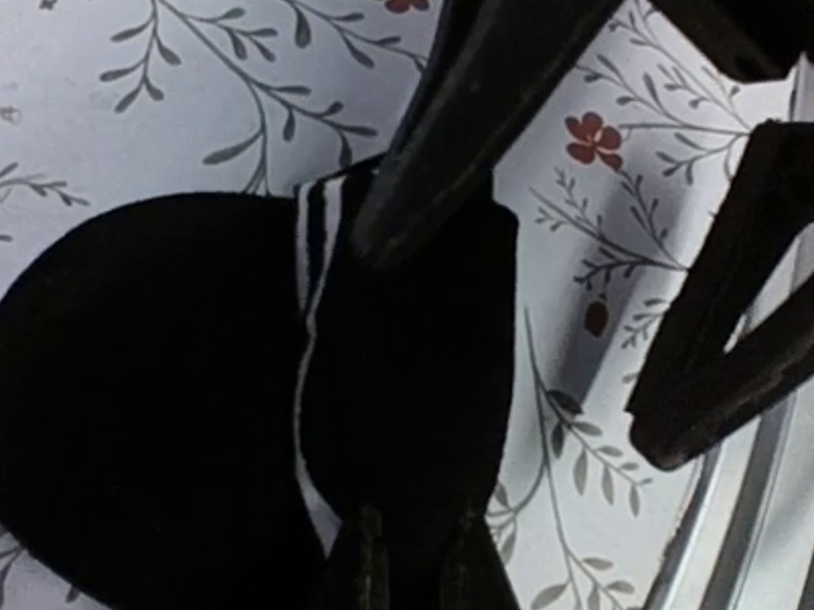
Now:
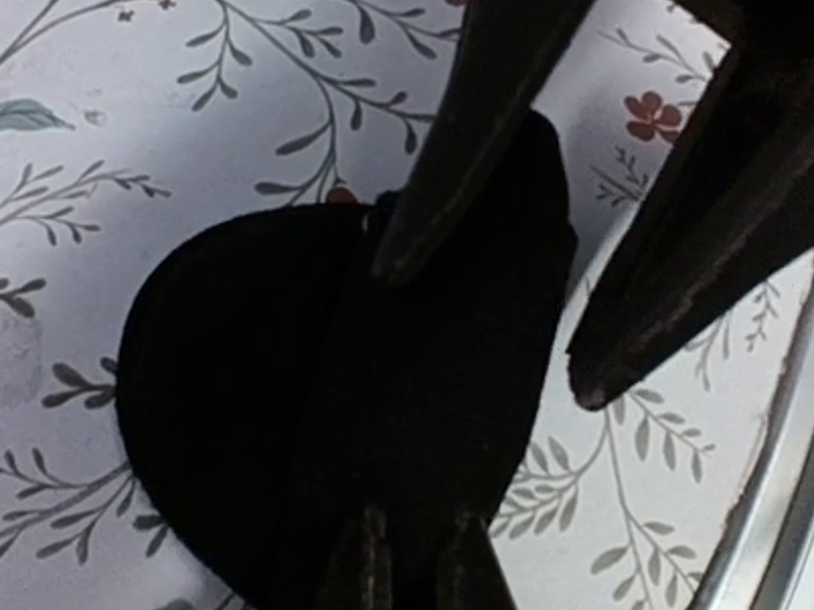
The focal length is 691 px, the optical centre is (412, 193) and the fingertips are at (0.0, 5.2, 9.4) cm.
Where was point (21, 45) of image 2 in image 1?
out of view
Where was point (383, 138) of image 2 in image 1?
[316, 151]
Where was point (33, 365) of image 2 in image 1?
out of view
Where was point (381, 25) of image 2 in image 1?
[318, 28]
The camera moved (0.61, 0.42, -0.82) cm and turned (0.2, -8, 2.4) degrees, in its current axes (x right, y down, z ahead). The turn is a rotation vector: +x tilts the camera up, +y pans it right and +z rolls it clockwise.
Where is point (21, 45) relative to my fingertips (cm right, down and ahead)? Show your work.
Same point in image 1: out of view, so can't triangulate
Depth by eye ~ 14.1 cm
Right of the camera ~ -9.1 cm
Down from the camera ~ -3.4 cm
Offset = (right, down, depth) - fingertips = (-9.1, -3.4, 14.1) - (0.0, 5.2, 9.4) = (-9.1, -8.6, 4.7) cm
Between the fingers? no
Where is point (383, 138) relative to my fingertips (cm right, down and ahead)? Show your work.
Same point in image 1: (316, 151)
Lens distortion: small
Corrected for the turn = (316, 151) rotated by (-0.2, 8, -2.4) degrees = (411, 156)
Parallax in x = 411 - 383 = 28 px
Pixels from centre = 411 - 412 = -1 px
Depth = (focal length * move right - pixels from centre * move ahead) / parallax = (691 * 0.61 - (-1) * (-0.82)) / 28 = (421.51 - 0.82) / 28 = 420.69 / 28 = 15.0 cm
Right of the camera = (x - centre x) * depth / focal length = (383 - 412) * 15.0 / 691 = -0.6 cm
Down from the camera = (y - centre y) * depth / focal length = (138 - 193) * 15.0 / 691 = -1.2 cm
Offset = (right, down, depth) - fingertips = (-0.6, -1.2, 15.0) - (0.0, 5.2, 9.4) = (-0.6, -6.4, 5.6) cm
Between the fingers? no
